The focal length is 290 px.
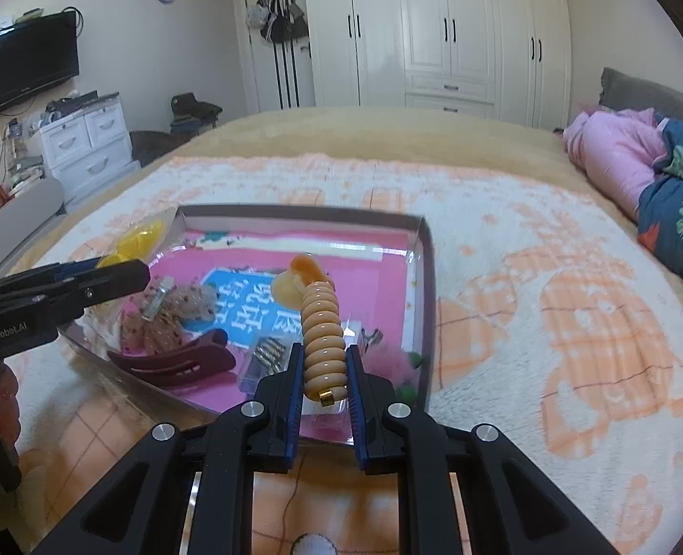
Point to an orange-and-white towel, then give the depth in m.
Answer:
(541, 312), 0.214 m

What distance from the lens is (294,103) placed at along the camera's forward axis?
278.2 cm

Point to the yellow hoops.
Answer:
[138,243]

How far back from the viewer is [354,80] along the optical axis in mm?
2102

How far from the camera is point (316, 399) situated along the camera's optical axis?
0.354 ft

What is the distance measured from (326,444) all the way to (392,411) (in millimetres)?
63

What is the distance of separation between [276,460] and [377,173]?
0.452 metres

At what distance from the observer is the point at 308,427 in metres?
0.143

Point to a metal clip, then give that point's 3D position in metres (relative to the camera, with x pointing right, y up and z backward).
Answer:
[164, 319], at (-0.138, -0.033, -0.197)

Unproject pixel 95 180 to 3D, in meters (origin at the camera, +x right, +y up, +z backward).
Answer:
(-1.241, 0.505, -1.023)

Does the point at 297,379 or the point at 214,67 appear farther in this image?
the point at 214,67

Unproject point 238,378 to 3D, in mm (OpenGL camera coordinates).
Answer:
(-71, -70, -183)

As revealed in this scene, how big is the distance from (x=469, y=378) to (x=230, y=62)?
11.341 feet

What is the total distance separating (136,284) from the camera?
13.0 centimetres

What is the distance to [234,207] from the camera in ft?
1.052

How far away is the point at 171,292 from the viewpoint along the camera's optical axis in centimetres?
21.3

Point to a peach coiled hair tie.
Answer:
(323, 331)

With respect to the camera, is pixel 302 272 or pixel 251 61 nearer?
pixel 302 272

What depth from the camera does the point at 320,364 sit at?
0.359 feet

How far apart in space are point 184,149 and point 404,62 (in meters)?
2.047

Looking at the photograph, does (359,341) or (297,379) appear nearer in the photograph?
(297,379)
